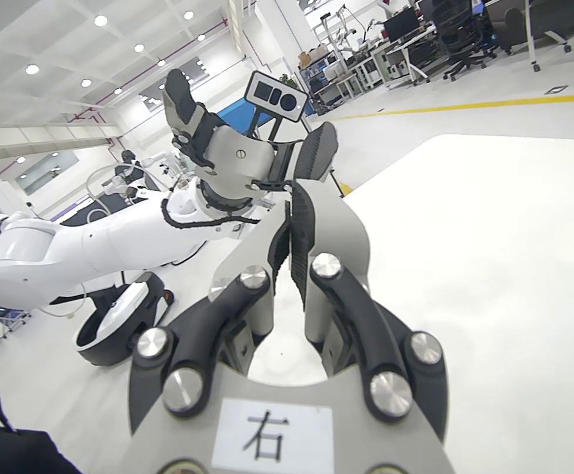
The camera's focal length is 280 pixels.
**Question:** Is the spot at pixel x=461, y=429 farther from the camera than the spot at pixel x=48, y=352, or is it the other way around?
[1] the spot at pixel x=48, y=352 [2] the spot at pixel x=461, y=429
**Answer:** [1] the spot at pixel x=48, y=352

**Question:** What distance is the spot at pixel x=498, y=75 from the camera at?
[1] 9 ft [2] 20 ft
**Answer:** [1] 9 ft

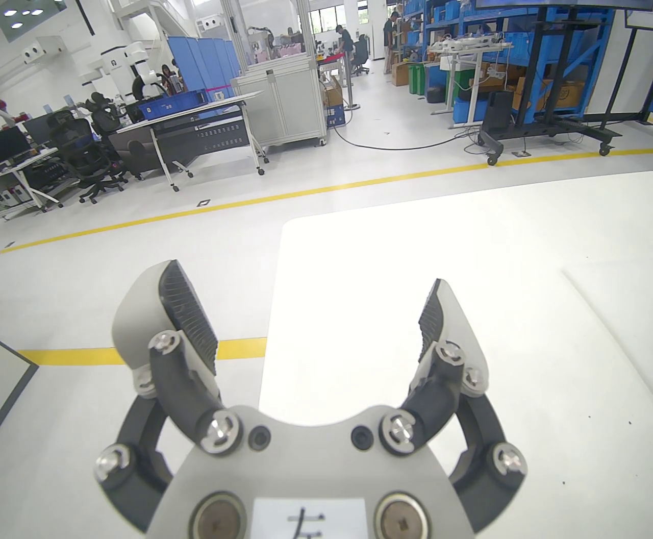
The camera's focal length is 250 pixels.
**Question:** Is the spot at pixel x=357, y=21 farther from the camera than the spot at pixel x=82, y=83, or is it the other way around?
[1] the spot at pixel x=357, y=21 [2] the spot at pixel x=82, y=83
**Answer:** [1] the spot at pixel x=357, y=21

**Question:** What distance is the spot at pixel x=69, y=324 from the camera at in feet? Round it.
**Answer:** 5 ft.

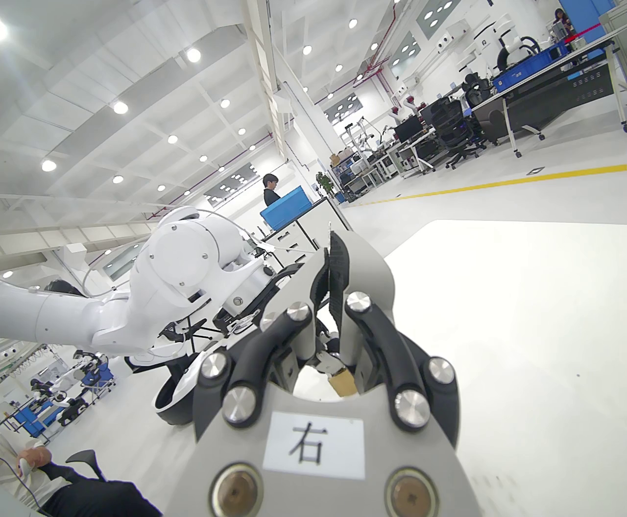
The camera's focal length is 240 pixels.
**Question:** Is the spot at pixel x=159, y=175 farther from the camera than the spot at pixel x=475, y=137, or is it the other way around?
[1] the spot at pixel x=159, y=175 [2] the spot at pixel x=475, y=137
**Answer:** [1] the spot at pixel x=159, y=175

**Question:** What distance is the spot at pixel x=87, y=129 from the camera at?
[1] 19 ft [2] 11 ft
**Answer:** [2] 11 ft

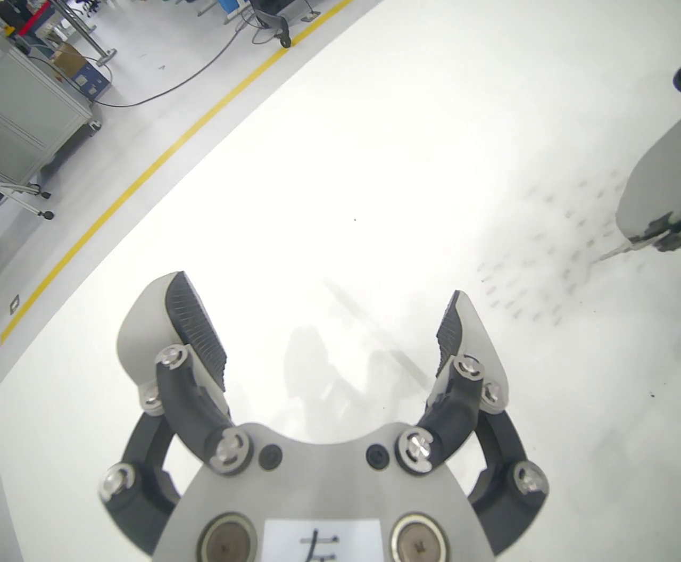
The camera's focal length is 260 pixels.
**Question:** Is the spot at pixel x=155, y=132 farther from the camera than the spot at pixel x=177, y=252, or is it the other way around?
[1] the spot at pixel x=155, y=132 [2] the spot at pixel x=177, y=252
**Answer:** [1] the spot at pixel x=155, y=132

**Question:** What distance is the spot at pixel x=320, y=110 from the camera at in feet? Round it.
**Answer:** 1 ft.

